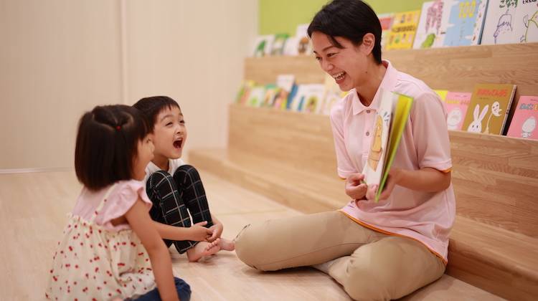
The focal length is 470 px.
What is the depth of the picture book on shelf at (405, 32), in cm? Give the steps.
Opposite edges: (419, 10), (385, 48)
True size ≈ 30.4 cm
Size in the image = √((419 − 385)² + (48 − 10)²) = 51 px
Depth = focal length × true size ÷ size in the image = 470 × 30.4 ÷ 51 = 280.2 cm
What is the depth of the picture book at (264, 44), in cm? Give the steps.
Opposite edges: (252, 55), (274, 35)
True size ≈ 26.9 cm
Size in the image = √((274 − 252)² + (55 − 35)²) = 30 px
Depth = focal length × true size ÷ size in the image = 470 × 26.9 ÷ 30 = 421.4 cm
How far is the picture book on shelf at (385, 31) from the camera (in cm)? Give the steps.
Opposite edges: (381, 14), (386, 49)
True size ≈ 22.3 cm
Size in the image = √((386 − 381)² + (49 − 14)²) = 35 px
Depth = focal length × true size ÷ size in the image = 470 × 22.3 ÷ 35 = 299.5 cm
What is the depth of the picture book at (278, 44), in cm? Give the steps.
Opposite edges: (282, 33), (276, 54)
True size ≈ 18.7 cm
Size in the image = √((282 − 276)² + (54 − 33)²) = 22 px
Depth = focal length × true size ÷ size in the image = 470 × 18.7 ÷ 22 = 399.5 cm
